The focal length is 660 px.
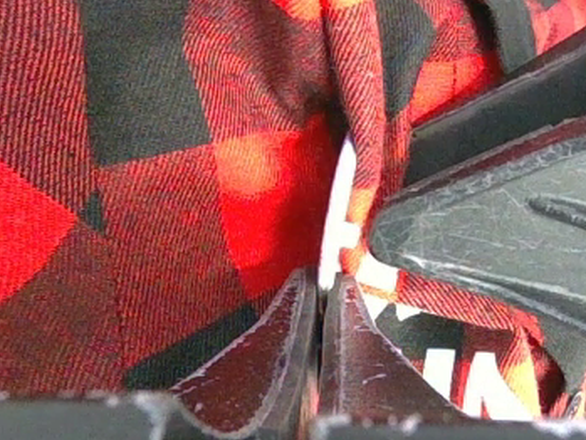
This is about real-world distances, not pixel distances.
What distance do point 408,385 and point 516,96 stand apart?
100 mm

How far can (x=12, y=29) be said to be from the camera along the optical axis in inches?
4.25

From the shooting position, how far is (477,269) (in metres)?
0.140

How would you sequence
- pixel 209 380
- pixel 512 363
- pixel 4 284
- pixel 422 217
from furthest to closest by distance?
pixel 512 363, pixel 422 217, pixel 4 284, pixel 209 380

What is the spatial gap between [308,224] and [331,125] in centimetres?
2.3

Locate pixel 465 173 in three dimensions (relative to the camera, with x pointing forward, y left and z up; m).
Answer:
(0.132, -0.035, 0.009)

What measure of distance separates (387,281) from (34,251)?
76 millimetres

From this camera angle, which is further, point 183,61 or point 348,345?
point 183,61

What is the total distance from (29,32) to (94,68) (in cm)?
1.2

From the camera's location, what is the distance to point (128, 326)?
0.130m

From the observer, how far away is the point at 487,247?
137mm

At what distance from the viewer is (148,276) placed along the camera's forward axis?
13.2cm

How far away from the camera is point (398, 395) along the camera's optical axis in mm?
79

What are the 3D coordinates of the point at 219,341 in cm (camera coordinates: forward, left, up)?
(14.0, 1.5, -2.5)

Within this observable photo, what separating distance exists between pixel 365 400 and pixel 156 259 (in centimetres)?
6.6

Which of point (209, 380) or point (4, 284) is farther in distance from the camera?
point (4, 284)

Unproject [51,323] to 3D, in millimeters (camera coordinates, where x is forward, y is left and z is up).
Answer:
(120, 42, -18)

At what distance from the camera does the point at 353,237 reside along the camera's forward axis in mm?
144

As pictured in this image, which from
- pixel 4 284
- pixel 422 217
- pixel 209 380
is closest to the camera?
pixel 209 380

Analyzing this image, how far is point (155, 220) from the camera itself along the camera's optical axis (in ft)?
0.429

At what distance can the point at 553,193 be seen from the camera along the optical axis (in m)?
0.129

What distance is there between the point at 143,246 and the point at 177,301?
13 mm

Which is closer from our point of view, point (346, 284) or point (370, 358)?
point (370, 358)
